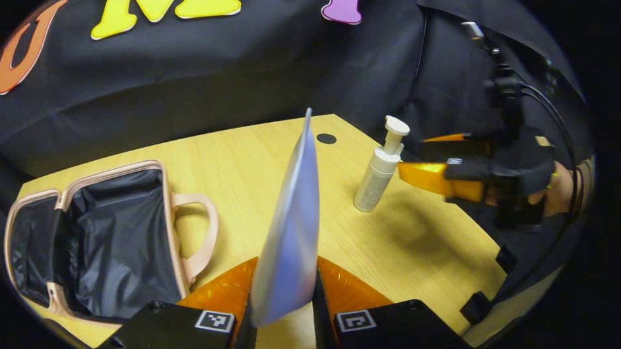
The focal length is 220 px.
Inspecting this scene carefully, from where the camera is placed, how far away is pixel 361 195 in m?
0.361

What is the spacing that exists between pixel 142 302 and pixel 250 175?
13.04 inches

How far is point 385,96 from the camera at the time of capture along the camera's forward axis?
2.378 feet

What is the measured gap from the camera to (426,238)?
344 millimetres

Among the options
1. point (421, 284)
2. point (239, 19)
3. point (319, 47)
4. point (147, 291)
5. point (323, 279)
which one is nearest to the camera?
point (323, 279)

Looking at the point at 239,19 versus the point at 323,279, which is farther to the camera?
the point at 239,19

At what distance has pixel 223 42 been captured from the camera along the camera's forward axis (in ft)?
1.119

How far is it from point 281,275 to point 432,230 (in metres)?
0.385

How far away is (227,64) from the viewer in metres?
0.385

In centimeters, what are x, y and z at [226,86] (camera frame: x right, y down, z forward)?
(-19.5, -23.8, 42.4)

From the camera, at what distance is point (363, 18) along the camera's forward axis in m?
0.447

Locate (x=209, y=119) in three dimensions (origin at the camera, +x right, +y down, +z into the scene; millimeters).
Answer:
(-250, -156, 463)

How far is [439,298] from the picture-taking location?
24.3 cm

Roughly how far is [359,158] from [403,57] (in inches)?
20.76

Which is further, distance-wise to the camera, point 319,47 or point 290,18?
point 319,47

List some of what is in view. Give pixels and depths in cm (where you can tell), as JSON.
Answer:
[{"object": "small pink suitcase", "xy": [100, 240]}, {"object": "white pump bottle", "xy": [381, 167], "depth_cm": 30.7}, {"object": "flat silvery-blue sachet", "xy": [292, 227]}, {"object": "wooden table", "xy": [239, 161], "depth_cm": 43.3}]

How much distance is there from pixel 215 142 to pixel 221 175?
0.136 meters

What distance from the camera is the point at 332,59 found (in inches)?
20.10
